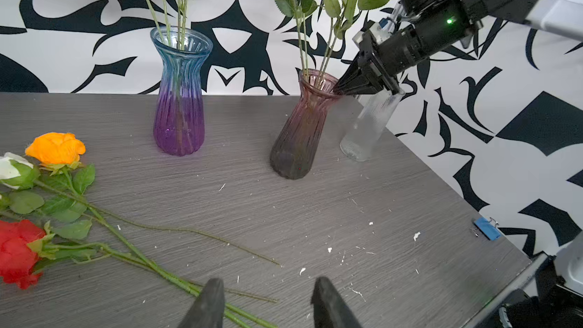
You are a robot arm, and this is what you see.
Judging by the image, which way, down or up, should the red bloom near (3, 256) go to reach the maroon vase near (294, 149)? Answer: up
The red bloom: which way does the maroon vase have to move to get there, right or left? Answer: left
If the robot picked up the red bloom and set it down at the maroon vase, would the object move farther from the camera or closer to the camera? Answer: farther
